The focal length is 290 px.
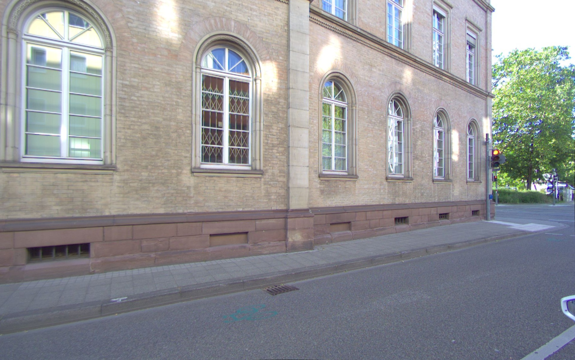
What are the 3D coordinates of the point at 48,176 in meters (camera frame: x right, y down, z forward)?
(-3.98, -0.08, 4.88)

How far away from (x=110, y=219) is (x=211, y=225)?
177 centimetres

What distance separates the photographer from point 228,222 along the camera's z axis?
6.24 m

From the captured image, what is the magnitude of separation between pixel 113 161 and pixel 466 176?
14494 millimetres

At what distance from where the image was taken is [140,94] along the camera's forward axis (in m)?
5.49

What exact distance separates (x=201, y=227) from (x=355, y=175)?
4.78 metres

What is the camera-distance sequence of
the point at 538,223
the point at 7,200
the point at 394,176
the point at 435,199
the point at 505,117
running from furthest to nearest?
the point at 505,117
the point at 538,223
the point at 435,199
the point at 394,176
the point at 7,200

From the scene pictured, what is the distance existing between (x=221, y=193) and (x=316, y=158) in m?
2.80

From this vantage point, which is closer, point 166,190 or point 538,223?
point 166,190

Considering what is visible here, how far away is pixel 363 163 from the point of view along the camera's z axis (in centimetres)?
898

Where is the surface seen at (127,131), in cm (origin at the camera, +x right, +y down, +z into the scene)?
(-298, -89, 541)

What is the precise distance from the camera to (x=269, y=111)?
22.3 ft

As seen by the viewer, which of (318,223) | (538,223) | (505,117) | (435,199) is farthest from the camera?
(505,117)

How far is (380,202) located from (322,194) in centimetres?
250

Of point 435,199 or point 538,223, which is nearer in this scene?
point 435,199

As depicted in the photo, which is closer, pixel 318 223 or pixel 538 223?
pixel 318 223

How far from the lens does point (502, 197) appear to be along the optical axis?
30.9 m

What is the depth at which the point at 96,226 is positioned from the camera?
5090 millimetres

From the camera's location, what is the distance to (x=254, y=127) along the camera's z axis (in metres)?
6.60

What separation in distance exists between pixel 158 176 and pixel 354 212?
17.8 feet

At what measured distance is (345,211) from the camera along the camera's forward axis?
8.37m

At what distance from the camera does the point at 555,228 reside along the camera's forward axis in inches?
448

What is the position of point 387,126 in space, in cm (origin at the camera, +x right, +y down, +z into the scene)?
(339, -184, 1021)
